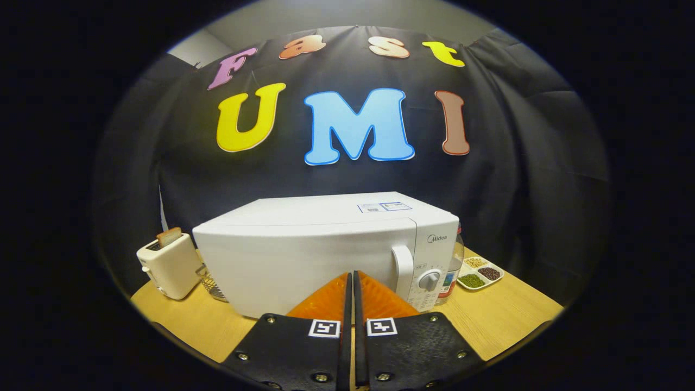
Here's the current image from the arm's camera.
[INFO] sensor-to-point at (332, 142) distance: 20.5 inches
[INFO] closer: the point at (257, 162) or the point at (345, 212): the point at (345, 212)
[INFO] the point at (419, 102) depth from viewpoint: 19.9 inches
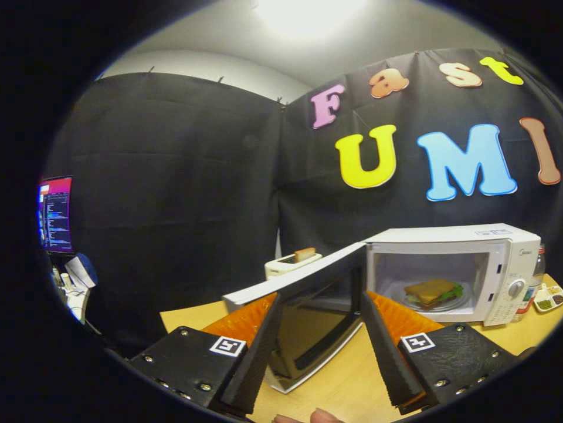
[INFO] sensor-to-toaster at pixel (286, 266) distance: 21.6 inches
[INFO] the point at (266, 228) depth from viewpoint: 43.8 inches
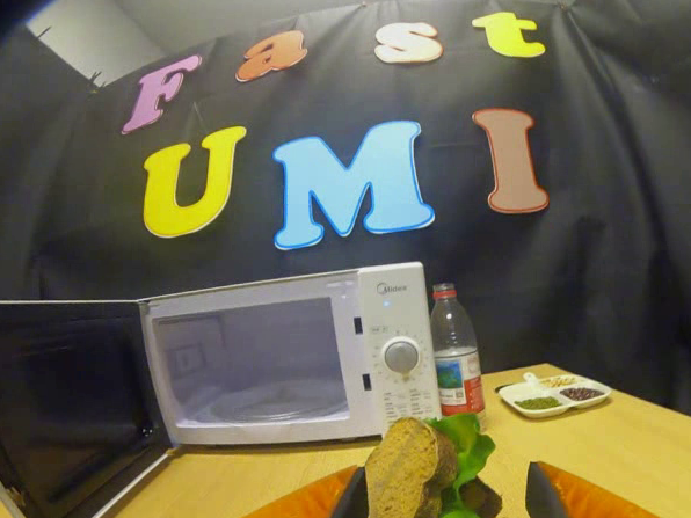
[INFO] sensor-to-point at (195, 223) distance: 34.1 inches
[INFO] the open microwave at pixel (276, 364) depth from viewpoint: 18.8 inches
